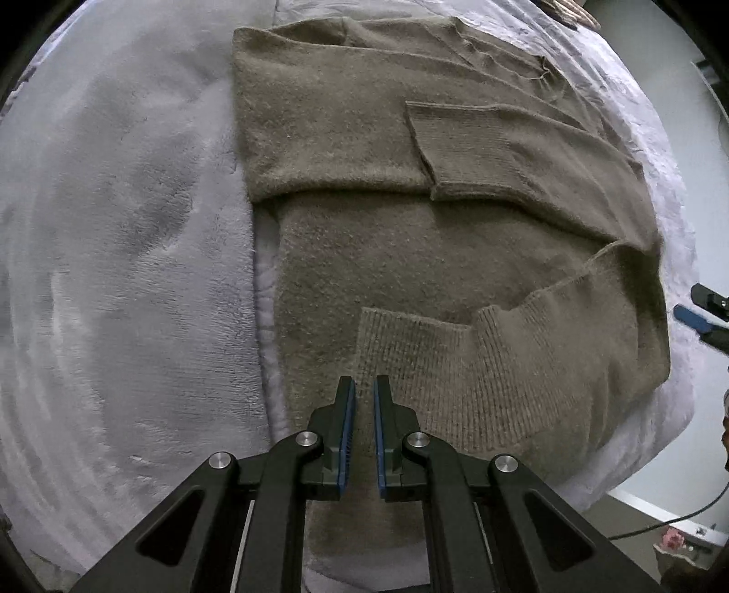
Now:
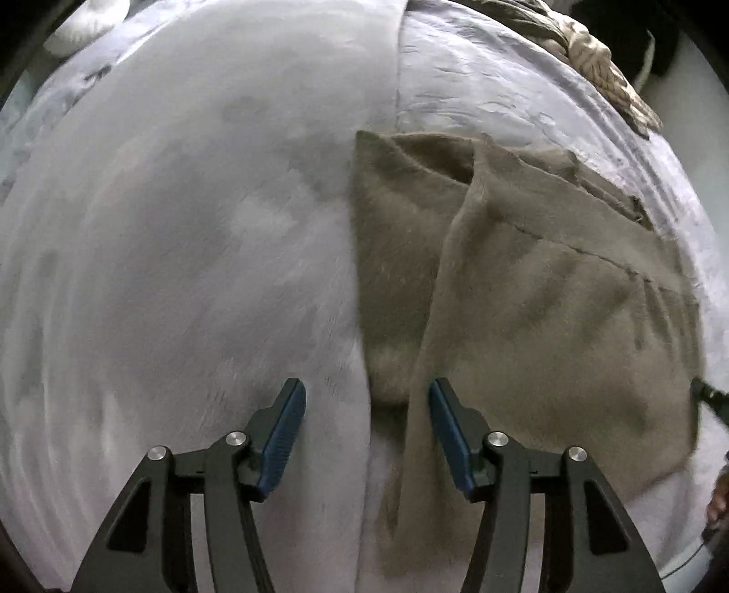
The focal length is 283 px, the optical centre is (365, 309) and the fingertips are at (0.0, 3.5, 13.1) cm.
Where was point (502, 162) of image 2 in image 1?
[375, 29]
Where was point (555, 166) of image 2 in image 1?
[432, 27]
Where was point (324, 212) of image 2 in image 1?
[210, 86]
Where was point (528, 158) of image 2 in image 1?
[402, 23]
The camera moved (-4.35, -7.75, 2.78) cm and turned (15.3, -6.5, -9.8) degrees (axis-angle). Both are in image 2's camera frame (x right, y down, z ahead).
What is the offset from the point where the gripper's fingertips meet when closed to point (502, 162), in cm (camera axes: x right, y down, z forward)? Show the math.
In image 1: (375, 29)
Lens distortion: too large to triangulate
Depth by eye ≈ 16.5 cm
Right of the camera ≈ 9.8 cm
Down from the camera ≈ -10.6 cm
From the fingertips = (right, down, depth) - fingertips = (9.8, -10.6, 16.5) - (0.0, 3.5, 13.1) = (9.8, -14.1, 3.4) cm
If I closed now, would that point be between the fingertips? no
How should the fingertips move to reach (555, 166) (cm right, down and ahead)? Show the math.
In image 1: (432, 27)
Lens distortion: too large to triangulate
Depth by eye ≈ 18.4 cm
Right of the camera ≈ 16.8 cm
Down from the camera ≈ -12.7 cm
From the fingertips = (right, down, depth) - fingertips = (16.8, -12.7, 18.4) - (0.0, 3.5, 13.1) = (16.8, -16.2, 5.3) cm
If I closed now, would that point be between the fingertips? no
